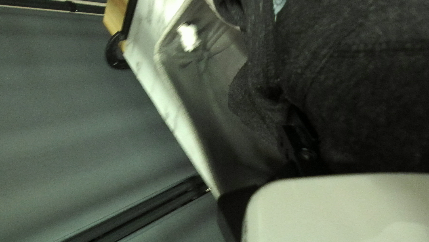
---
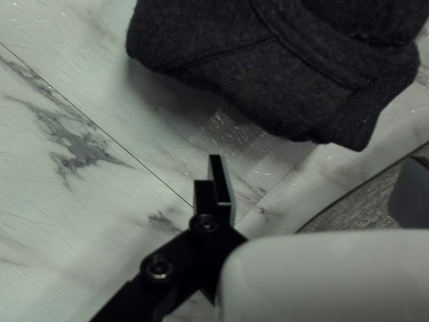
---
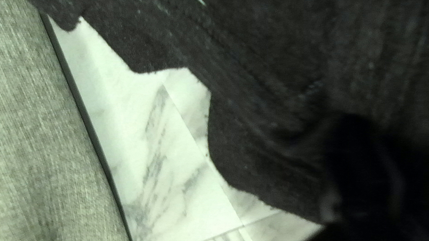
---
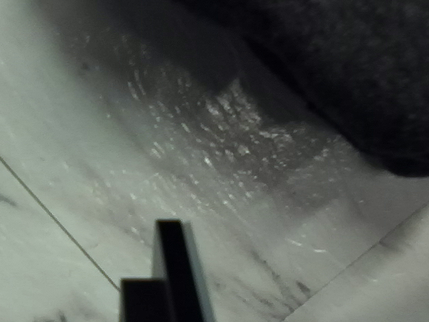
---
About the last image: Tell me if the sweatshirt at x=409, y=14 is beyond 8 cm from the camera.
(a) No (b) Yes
b
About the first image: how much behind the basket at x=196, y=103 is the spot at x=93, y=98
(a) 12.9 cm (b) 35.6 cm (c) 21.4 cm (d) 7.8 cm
c
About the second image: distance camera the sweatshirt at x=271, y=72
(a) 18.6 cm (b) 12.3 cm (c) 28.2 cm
a
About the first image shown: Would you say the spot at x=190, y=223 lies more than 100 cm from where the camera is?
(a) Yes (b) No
b
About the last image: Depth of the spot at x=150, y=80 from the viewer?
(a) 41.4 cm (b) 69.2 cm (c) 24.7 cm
c
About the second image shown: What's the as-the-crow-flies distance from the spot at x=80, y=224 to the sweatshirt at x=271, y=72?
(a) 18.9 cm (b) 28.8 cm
a
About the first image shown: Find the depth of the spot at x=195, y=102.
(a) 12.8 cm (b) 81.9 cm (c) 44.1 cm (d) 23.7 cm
c
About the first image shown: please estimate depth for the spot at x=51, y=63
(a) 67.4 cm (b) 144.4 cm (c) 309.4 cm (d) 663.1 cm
a
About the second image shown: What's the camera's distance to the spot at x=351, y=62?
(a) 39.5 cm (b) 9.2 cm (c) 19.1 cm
c
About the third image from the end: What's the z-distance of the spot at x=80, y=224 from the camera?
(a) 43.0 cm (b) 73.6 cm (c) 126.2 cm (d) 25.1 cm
d
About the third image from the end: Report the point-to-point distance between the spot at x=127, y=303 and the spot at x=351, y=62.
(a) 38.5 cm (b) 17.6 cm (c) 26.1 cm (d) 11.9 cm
b
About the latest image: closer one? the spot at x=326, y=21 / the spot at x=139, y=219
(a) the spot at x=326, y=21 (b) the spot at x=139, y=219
a
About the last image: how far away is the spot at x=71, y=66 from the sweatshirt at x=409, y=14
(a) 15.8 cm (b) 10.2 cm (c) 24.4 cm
b
